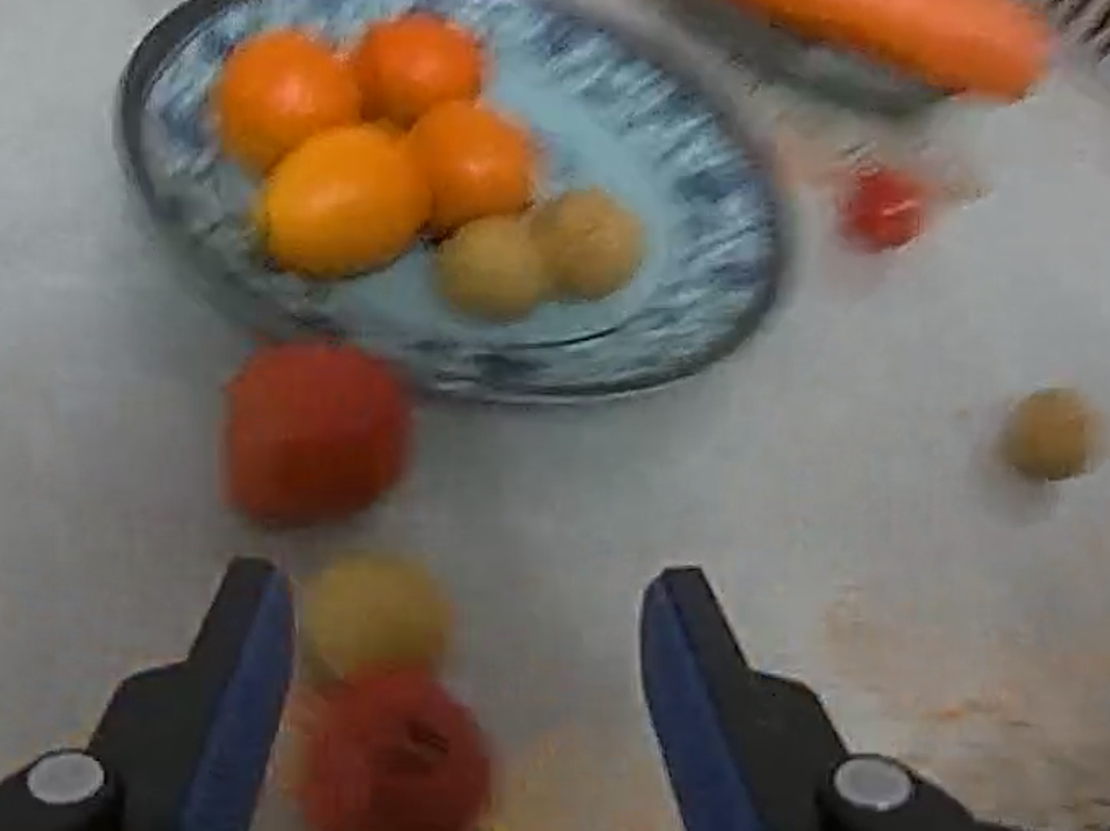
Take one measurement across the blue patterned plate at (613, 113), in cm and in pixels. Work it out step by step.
True span: about 17.1 cm
Edges: (132, 57), (775, 298)
Span in the image = sqrt((775 - 132)^2 + (298 - 57)^2) = 687 px
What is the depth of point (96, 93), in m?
0.26
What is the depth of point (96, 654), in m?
0.15
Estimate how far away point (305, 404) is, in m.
0.17
